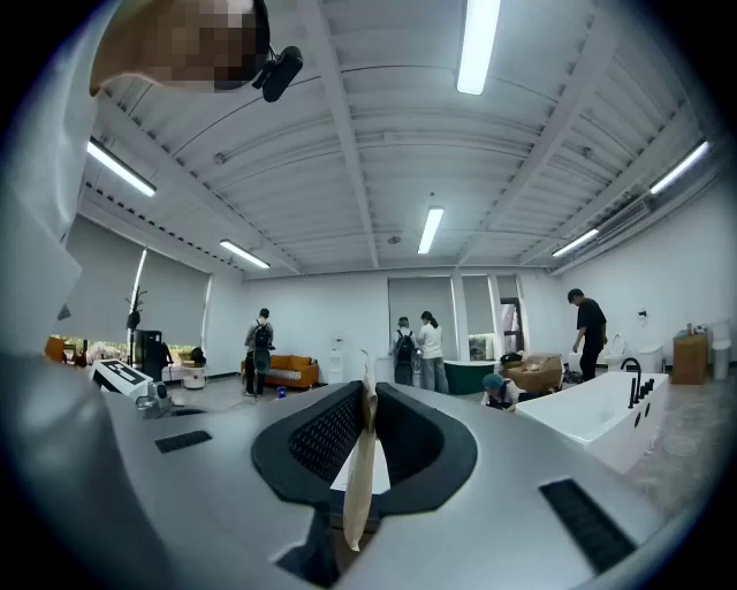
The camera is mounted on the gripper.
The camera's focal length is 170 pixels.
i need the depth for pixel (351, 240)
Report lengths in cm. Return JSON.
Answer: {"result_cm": 306.9}
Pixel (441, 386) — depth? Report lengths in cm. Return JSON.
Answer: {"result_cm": 272.5}
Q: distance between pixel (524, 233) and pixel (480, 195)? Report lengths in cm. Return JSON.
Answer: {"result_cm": 134.9}
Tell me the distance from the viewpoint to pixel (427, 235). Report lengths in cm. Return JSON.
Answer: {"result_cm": 231.5}
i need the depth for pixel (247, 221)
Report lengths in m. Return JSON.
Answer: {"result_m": 2.295}
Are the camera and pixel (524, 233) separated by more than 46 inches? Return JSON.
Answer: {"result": true}
